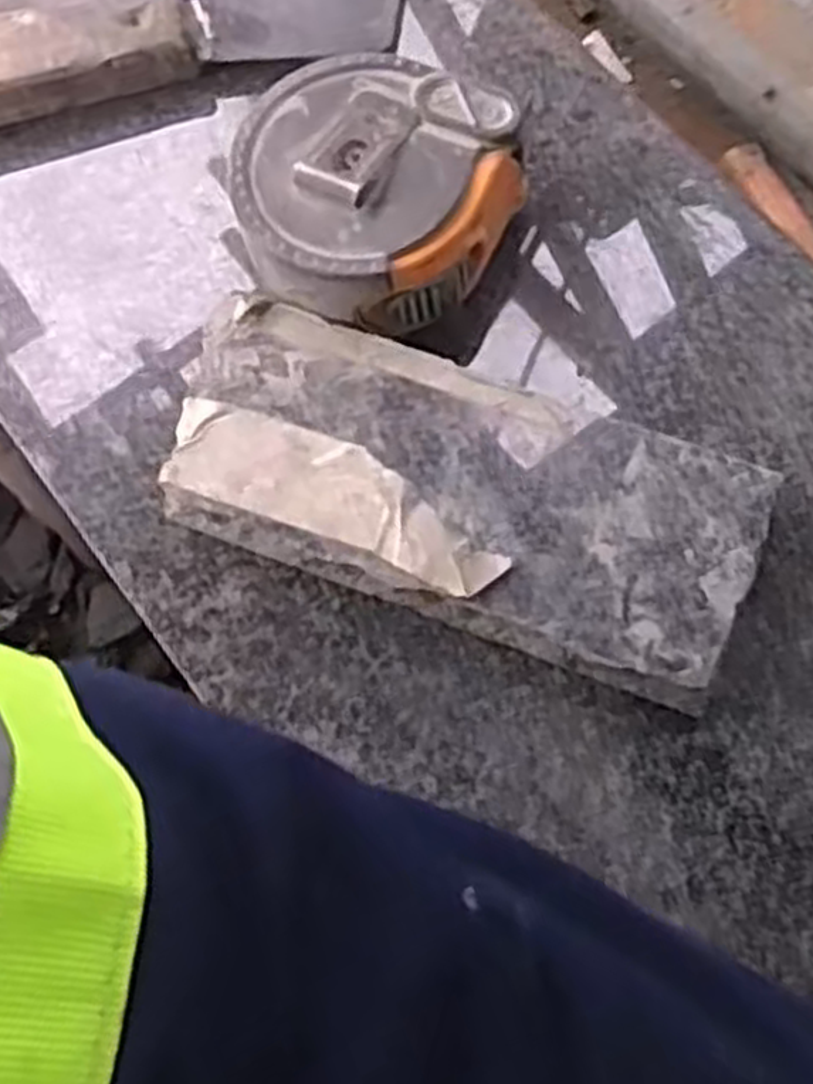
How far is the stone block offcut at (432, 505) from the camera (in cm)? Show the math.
Opposite edges: (185, 399), (749, 595)
Actual size: about 14.9 cm
Size in the image = sqrt((749 - 185)^2 + (595 - 399)^2) = 597 px
Focal length: about 1060 px
Distance from the camera = focal length * actual size / size in the image = 1060 * 14.9 / 597 = 26.5 cm
